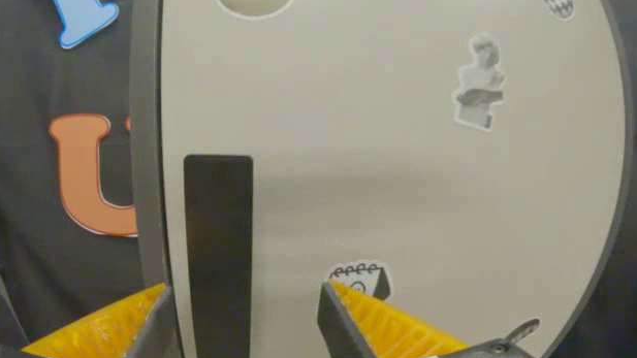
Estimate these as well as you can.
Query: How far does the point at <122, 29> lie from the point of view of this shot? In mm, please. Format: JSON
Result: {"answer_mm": 577}
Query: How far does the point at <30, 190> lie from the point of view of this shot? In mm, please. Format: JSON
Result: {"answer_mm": 534}
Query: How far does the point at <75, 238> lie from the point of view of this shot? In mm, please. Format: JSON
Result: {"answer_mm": 570}
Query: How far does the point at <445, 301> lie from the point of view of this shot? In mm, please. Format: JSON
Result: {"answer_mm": 209}
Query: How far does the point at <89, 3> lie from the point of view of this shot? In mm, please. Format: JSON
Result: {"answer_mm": 545}
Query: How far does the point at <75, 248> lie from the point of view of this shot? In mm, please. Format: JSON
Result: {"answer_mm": 570}
